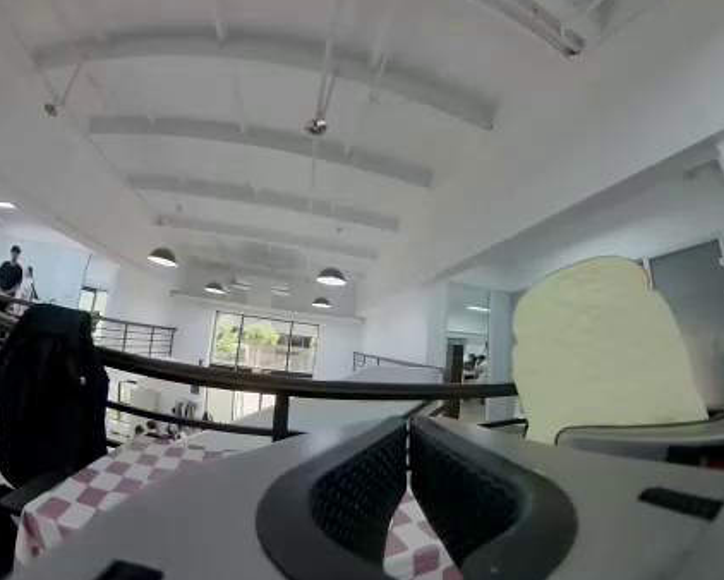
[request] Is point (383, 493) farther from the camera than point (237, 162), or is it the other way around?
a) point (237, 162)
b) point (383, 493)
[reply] a
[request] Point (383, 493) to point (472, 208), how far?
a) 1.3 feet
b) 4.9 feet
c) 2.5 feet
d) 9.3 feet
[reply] d
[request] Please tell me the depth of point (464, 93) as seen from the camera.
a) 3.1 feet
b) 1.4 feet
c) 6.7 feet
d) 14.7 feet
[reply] c
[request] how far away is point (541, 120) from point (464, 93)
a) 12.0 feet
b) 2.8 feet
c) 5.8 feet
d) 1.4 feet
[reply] b
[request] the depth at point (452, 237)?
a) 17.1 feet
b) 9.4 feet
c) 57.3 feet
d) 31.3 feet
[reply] b
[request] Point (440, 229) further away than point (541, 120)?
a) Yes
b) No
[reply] a
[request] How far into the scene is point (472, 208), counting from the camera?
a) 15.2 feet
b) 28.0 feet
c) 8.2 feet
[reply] c
